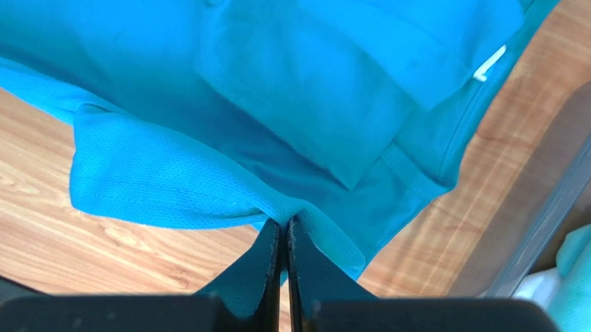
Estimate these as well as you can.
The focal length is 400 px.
Along the camera's viewing axis, the spot at (214, 32) is 249 mm out.
The Euclidean distance from the spot at (22, 184) to the spot at (546, 133) measures 371 mm.
In the real scene, the spot at (470, 9) and the spot at (214, 32) are separated by 154 mm, point to point.
The depth of the spot at (470, 9) is 231 mm.
In camera coordinates, the spot at (406, 5) has a depth of 235 mm.
From the look of it, the spot at (388, 206) is 268 mm from the camera.
The range offset of the spot at (22, 184) beyond the spot at (452, 317) is 254 mm.
The spot at (546, 133) sits 264 mm from the camera.
